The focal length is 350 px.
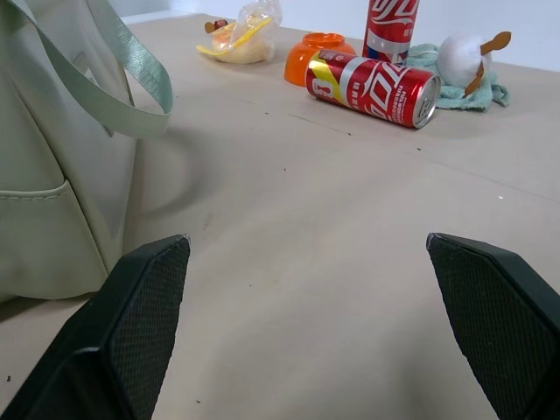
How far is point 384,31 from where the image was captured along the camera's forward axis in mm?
387

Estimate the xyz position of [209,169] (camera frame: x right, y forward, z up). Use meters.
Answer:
(-0.054, 0.284, 0.034)

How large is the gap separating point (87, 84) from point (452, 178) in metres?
0.252

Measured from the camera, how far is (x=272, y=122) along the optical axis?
13.93 inches

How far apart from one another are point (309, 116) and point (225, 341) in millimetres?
264

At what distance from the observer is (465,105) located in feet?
1.227

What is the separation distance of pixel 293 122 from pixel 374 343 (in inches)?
9.72

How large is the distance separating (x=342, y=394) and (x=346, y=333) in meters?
0.029

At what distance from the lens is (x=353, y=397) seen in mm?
139

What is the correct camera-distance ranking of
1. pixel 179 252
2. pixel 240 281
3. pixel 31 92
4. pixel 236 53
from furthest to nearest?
pixel 236 53 → pixel 240 281 → pixel 31 92 → pixel 179 252

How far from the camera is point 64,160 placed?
0.457 ft

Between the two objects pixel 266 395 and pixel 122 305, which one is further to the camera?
pixel 266 395

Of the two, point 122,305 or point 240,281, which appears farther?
point 240,281

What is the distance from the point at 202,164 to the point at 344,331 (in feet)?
0.601

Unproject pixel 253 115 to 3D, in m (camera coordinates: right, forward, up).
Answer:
(-0.024, 0.369, 0.102)

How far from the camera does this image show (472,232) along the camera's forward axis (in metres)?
0.218

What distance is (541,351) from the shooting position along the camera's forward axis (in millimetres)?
60

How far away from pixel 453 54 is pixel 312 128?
0.198m

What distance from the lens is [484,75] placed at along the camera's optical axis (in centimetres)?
40.4

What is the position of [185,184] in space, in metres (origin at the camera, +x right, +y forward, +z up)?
(-0.070, 0.267, 0.020)

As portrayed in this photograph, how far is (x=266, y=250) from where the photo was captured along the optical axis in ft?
0.690

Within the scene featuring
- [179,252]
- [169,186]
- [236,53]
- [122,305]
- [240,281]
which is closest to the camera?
[122,305]
